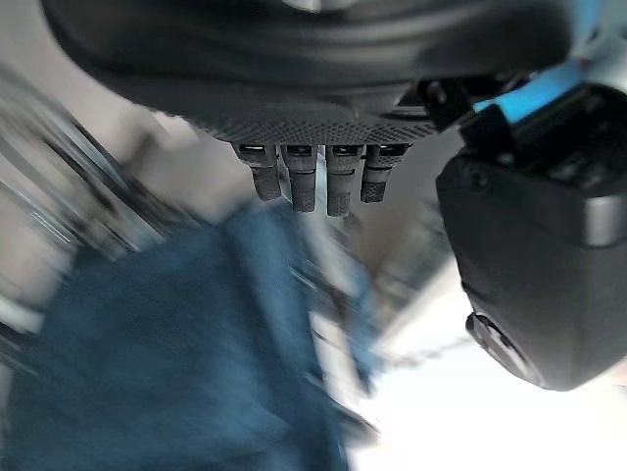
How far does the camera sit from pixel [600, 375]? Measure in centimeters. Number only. 13.2
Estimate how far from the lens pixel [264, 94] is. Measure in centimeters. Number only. 6.0
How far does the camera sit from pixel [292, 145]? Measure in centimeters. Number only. 9.9
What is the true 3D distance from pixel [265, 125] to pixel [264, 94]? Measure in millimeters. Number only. 15
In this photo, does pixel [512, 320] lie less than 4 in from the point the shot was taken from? Nope
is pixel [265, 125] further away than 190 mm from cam Nope
